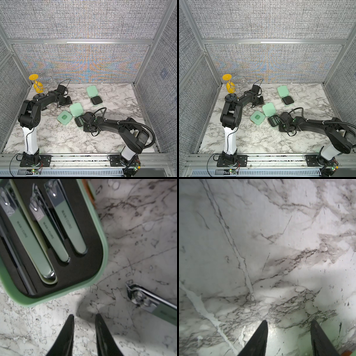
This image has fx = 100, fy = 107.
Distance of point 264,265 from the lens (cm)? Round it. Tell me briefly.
About 11 centimeters from the camera.
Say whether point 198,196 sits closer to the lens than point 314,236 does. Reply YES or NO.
YES
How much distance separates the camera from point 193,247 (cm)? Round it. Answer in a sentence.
I'd estimate 10 centimeters.
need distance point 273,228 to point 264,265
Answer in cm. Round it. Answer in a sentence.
That's roughly 4 centimeters.
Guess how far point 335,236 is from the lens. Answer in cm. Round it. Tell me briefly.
12 centimeters from the camera.
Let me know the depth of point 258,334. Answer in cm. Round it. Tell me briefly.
Depth: 8 centimeters.
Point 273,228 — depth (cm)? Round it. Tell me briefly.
Roughly 11 centimeters.
